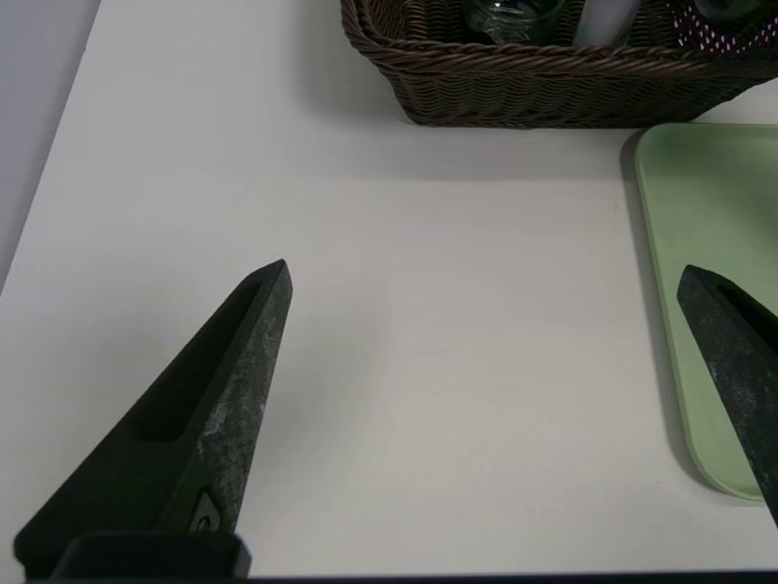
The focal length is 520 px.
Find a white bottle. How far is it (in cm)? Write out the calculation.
Location: (609, 23)
Opposite edges: (579, 23), (631, 23)
Size in the image = 631 − 579 = 52 px
Physical size ≈ 3.5 cm
Depth = focal length × physical size ÷ size in the image = 520 × 3.5 ÷ 52 = 35.0 cm
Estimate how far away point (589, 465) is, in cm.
30.5
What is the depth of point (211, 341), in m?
0.096
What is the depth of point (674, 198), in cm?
38.0
